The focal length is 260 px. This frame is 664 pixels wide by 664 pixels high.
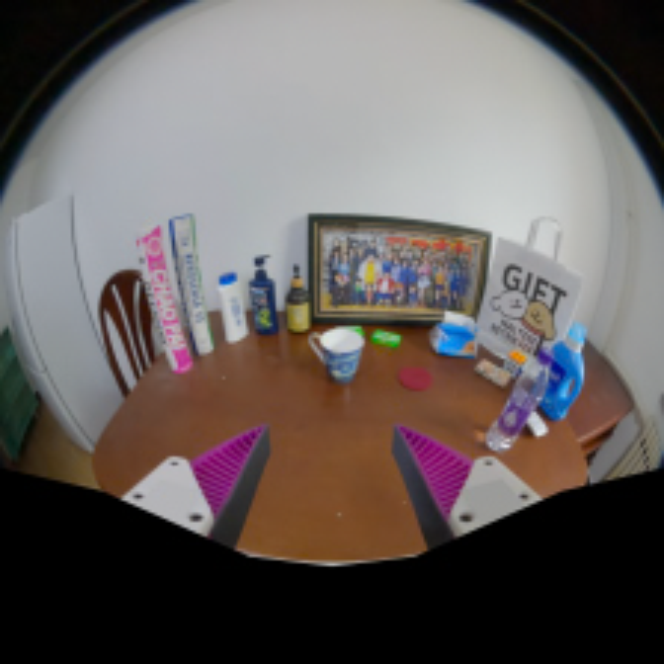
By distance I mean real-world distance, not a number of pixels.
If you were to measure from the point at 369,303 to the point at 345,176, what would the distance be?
1.372 ft

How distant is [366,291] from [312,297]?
0.168 meters

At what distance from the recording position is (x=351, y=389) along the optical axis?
584mm

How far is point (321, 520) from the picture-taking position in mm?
319

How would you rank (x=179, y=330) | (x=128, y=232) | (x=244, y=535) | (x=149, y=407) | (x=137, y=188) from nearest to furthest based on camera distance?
1. (x=244, y=535)
2. (x=149, y=407)
3. (x=179, y=330)
4. (x=137, y=188)
5. (x=128, y=232)

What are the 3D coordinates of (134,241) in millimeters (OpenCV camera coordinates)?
(-794, -355, 753)

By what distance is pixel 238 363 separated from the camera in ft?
2.137

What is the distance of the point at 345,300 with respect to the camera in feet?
2.669

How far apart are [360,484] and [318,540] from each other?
0.412 ft

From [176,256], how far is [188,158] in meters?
0.449

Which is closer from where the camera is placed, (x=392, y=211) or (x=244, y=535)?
(x=244, y=535)

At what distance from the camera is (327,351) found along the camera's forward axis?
542 mm

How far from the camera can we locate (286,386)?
1.920 feet

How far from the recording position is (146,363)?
87.5cm

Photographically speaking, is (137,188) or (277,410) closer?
(277,410)

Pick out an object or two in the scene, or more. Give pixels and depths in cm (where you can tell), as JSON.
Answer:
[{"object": "cup", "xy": [342, 354], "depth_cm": 53.0}, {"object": "white gift bag", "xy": [532, 297], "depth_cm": 55.1}, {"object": "clear bottle", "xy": [511, 407]}, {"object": "chair", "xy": [125, 321], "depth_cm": 77.2}, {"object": "round tabletop", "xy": [312, 446], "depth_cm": 44.8}, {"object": "blue bottle", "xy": [564, 369]}]

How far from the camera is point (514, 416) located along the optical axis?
0.366 metres

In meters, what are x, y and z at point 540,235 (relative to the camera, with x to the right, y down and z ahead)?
(0.862, -0.394, 0.748)
